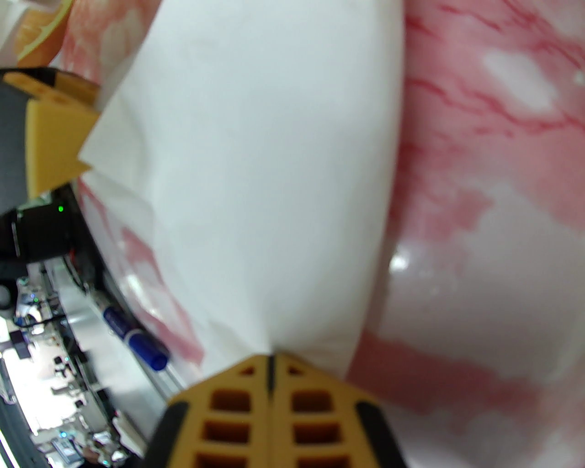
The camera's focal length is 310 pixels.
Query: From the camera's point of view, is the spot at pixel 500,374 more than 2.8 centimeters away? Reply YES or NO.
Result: YES
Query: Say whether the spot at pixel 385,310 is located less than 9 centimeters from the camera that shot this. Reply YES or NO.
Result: YES
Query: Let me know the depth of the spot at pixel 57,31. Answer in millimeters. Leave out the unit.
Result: 336
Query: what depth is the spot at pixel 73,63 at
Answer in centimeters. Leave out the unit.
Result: 24.8
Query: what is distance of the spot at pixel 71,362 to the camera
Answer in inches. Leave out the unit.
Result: 102.4
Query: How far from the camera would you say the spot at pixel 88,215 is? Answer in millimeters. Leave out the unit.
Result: 239
